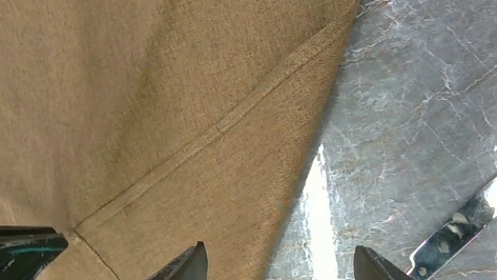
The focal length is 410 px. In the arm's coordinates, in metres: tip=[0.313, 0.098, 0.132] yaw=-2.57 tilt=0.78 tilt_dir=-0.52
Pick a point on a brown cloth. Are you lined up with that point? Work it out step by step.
Brown cloth: at (141, 88)
Spot straight below the gripper: (361, 199)
Gap right in the picture ≈ -0.166 m
Gap up in the picture ≈ 0.072 m
Picture right, in the arm's axes = (cos(yaw), sin(yaw)) = (cos(-2.57), sin(-2.57)) = (-0.841, -0.541)
Picture up, in the arm's axes = (-sin(yaw), cos(yaw)) = (0.541, -0.841)
Move = gap right × picture right + gap up × picture up = -0.166 × (-0.841, -0.541) + 0.072 × (0.541, -0.841) = (0.179, 0.029) m
Goal = tip + move = (0.313, 0.098) + (0.179, 0.029) = (0.492, 0.127) m
Distance to move = √(0.179² + 0.029²) = 0.181 m
Lined up (within 0.02 m)? 0.181 ≥ 0.02, so no
